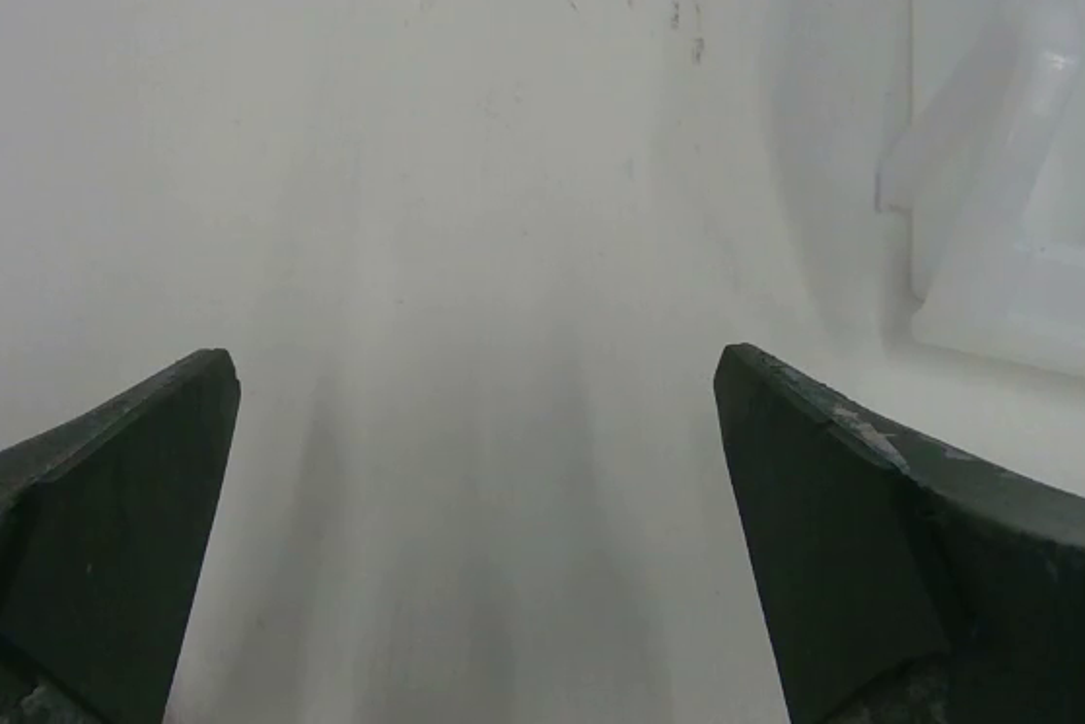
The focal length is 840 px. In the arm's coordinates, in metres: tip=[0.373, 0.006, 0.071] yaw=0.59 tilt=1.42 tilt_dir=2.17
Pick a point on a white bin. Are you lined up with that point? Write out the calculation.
White bin: at (1078, 183)
Where the gripper would land, going straight down: (482, 471)
Error right in the picture ~ 0.177 m
Error up in the picture ~ 0.084 m
Picture right, in the arm's axes = (cos(yaw), sin(yaw)) = (cos(0.59), sin(0.59)) = (0.831, 0.556)
Picture up, in the arm's axes = (-sin(yaw), cos(yaw)) = (-0.556, 0.831)
Move = error right * picture right + error up * picture up = 0.177 * (0.831, 0.556) + 0.084 * (-0.556, 0.831) = (0.100, 0.168) m
Goal = tip + move = (0.373, 0.006) + (0.100, 0.168) = (0.473, 0.174) m
Length of the move = sqrt(0.100**2 + 0.168**2) = 0.196 m
Lined up (within 0.02 m)? 0.196 >= 0.02, so no
